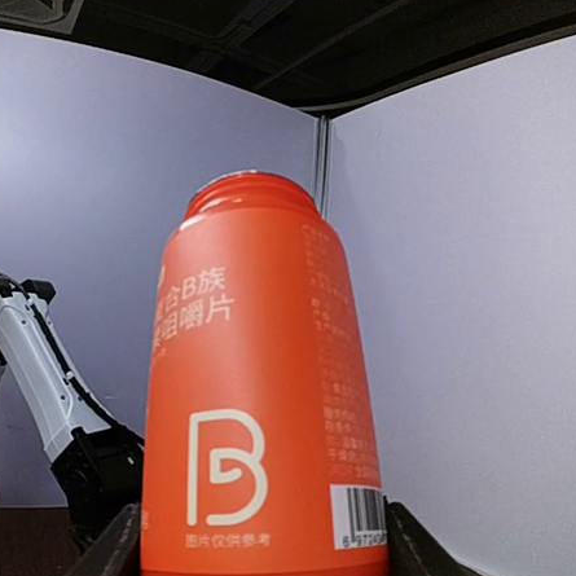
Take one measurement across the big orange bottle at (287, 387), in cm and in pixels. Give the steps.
Actual size: about 4.6 cm
Edge pixels: (150, 387), (366, 387)
Size in the image = 366 - 150 = 216 px
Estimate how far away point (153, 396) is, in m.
0.089
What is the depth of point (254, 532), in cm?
6.3
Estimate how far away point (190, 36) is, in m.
2.710
